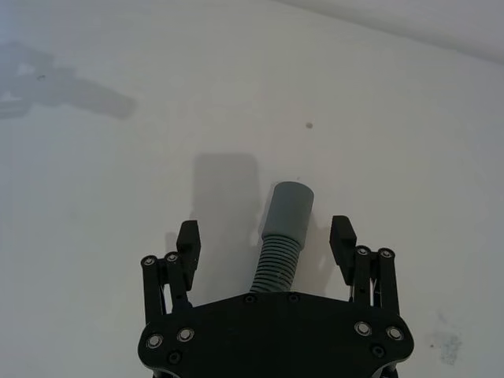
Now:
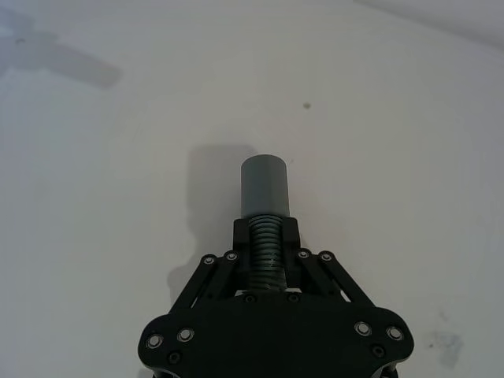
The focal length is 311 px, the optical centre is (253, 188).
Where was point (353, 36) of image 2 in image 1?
[349, 54]
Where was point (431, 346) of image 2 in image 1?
[431, 346]
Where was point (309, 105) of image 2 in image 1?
[311, 126]
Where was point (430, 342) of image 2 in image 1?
[431, 343]
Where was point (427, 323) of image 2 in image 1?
[427, 325]
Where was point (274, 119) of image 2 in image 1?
[278, 138]
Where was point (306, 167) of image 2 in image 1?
[310, 183]
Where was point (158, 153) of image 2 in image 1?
[172, 175]
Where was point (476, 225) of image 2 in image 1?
[471, 231]
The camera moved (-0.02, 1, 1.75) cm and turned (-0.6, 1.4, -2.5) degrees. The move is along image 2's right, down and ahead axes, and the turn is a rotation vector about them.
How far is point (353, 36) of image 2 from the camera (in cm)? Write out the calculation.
Same point in image 1: (349, 54)
Lens distortion: small
Corrected for the turn = (349, 54) rotated by (0.6, -1.4, 2.5) degrees = (347, 55)
Disparity in y = 55 - 36 = 19 px
Pixels from centre = 55 - 188 = -133 px
Depth = (focal length · move down - pixels from centre · move ahead) / disparity = (311 · 1 - (-133) · 1.75) / 19 = (311 - (-232.75)) / 19 = 543.75 / 19 = 28.6 cm
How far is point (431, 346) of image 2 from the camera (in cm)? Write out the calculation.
Same point in image 1: (431, 346)
Lens distortion: small
Corrected for the turn = (431, 346) rotated by (0.6, -1.4, 2.5) degrees = (413, 347)
Disparity in x = 413 - 431 = -18 px
Pixels from centre = 413 - 253 = 160 px
Depth = (focal length · move right - pixels from centre · move ahead) / disparity = (311 · (-0.02) - 160 · 1.75) / (-18) = (-6.22 - 280) / (-18) = -286.22 / (-18) = 15.9 cm
